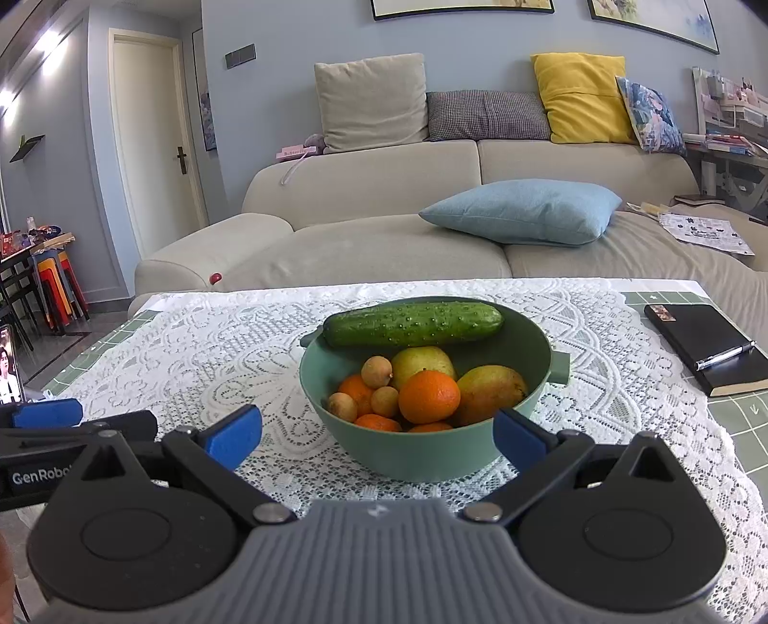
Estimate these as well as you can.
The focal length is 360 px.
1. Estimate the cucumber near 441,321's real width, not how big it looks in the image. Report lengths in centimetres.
Roughly 3.7 cm.
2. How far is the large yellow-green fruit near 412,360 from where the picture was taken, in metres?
I'd say 0.293 m.
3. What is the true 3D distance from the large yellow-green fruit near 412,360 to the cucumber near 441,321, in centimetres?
Roughly 4.1 cm.
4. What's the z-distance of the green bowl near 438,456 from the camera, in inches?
Maybe 7.8 in.
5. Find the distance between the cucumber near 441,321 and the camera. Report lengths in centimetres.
Somewhere near 30.1 cm.
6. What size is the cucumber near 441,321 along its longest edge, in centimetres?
Around 15.8 cm long.
